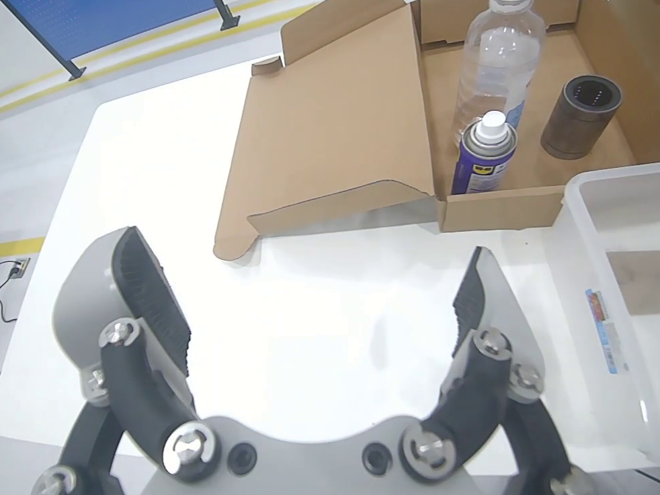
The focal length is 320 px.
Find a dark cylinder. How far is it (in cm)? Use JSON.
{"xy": [589, 100], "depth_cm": 30.4}
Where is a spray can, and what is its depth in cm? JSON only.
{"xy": [487, 144], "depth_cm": 26.0}
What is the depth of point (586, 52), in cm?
37.9
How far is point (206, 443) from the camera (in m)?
0.059
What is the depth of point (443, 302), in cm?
31.0
